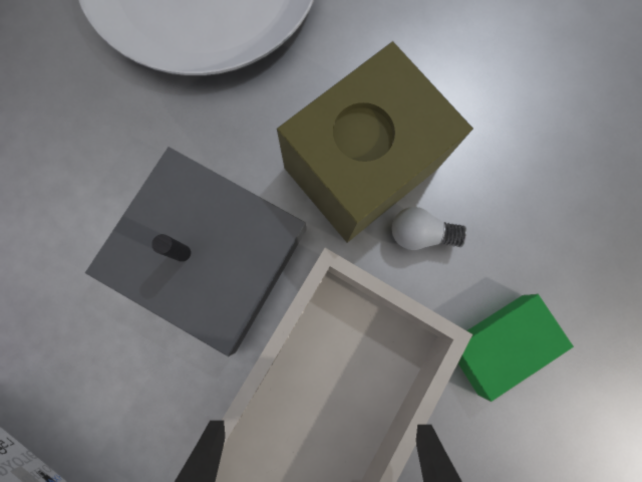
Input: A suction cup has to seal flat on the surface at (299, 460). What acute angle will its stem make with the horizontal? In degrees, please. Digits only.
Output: 90
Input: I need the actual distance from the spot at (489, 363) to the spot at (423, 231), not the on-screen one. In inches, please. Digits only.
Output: 2.8
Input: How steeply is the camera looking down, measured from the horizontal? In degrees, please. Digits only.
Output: 80
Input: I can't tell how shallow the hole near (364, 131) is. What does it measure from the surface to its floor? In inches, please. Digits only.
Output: 0.2
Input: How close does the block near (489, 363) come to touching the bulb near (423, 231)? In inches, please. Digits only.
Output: 1.5
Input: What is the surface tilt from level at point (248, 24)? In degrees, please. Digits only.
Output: 0
